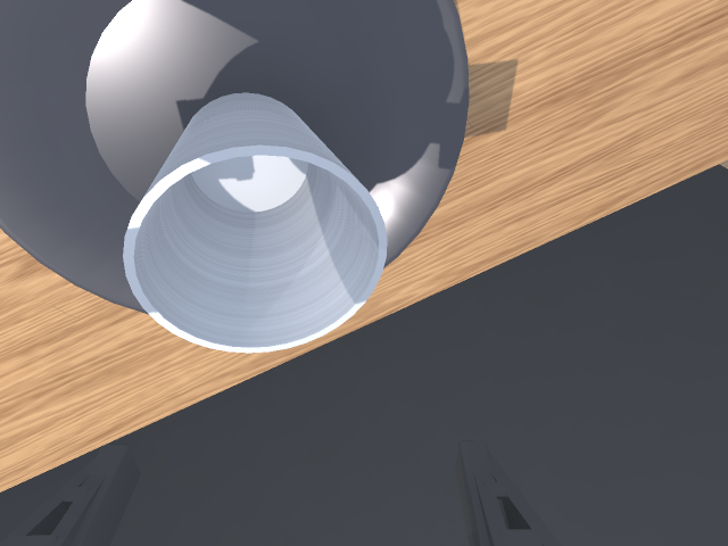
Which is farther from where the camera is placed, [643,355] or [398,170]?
[643,355]

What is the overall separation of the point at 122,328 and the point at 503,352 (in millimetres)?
527

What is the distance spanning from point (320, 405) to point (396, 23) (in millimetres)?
613

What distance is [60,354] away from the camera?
27.2cm

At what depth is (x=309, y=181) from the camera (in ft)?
0.740

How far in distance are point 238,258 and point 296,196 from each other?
0.147ft

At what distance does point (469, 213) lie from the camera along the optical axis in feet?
0.918

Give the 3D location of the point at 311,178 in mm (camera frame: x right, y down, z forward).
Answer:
(-25, -45, 224)

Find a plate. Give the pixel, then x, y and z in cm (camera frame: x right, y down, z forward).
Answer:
[179,57], at (-7.4, -8.6, 18.8)

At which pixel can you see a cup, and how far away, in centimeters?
(253, 232), 22.5 centimeters

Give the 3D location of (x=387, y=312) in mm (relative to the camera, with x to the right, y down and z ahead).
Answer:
(16, 26, 316)

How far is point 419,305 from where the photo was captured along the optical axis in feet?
2.566

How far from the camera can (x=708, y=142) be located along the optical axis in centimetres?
29.1

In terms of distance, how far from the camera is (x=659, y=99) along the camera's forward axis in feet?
0.859

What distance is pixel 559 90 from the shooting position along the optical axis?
24.3 cm

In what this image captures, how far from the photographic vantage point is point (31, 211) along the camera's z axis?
0.647 ft

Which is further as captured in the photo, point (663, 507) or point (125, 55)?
point (663, 507)

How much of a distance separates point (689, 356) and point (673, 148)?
0.396 metres

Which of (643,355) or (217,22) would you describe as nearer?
(217,22)
